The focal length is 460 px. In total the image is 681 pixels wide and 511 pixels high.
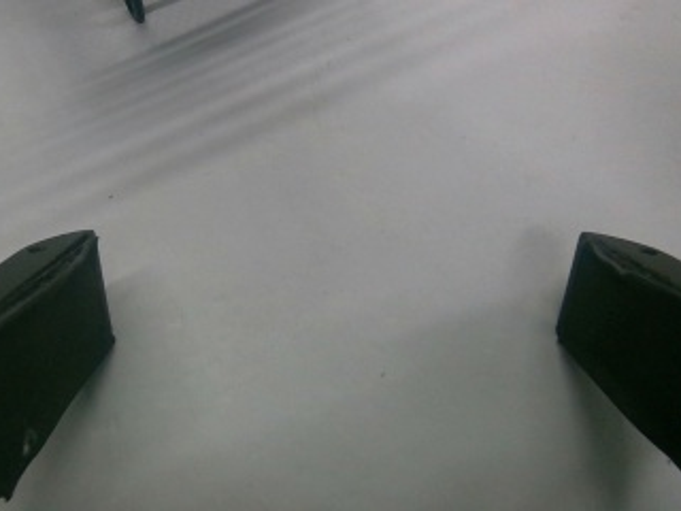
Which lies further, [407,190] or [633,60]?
[633,60]

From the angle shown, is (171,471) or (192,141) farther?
(192,141)

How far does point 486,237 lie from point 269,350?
57 millimetres

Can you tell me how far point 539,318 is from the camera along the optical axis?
105 mm

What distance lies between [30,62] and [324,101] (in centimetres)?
8.3

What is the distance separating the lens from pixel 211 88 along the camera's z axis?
0.400 ft

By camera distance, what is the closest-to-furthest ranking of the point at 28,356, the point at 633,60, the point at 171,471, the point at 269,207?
1. the point at 28,356
2. the point at 171,471
3. the point at 269,207
4. the point at 633,60

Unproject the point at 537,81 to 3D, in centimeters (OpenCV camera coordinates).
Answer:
(5.4, -4.8, 13.0)

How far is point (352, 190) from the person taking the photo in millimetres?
113

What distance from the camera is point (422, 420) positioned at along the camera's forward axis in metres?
0.095

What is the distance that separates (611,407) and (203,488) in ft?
0.275

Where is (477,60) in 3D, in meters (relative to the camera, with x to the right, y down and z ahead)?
(0.038, -0.054, 0.132)

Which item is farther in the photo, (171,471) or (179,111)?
(179,111)

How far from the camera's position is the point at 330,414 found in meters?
0.094

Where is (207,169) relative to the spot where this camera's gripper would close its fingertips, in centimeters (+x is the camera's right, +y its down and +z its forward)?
(-3.4, -2.4, 0.1)

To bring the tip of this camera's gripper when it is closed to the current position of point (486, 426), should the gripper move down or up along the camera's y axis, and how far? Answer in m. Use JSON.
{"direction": "down", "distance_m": 0.032}

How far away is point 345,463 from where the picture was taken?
0.297 ft

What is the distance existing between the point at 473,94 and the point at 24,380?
12.0 centimetres

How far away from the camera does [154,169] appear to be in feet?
0.366

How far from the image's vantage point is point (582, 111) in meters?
0.127

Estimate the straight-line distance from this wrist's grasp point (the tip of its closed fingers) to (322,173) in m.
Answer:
0.023

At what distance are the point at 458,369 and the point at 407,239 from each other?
0.102 feet

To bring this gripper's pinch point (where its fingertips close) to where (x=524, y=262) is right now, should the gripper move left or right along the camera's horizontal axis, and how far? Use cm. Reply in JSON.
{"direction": "right", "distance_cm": 4.1}

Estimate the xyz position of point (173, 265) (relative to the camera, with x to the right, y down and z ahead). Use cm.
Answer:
(-3.8, 0.2, 10.3)

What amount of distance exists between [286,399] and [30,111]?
0.100 m

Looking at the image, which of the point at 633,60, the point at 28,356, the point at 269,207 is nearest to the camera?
the point at 28,356

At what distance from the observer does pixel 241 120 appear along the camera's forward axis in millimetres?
119
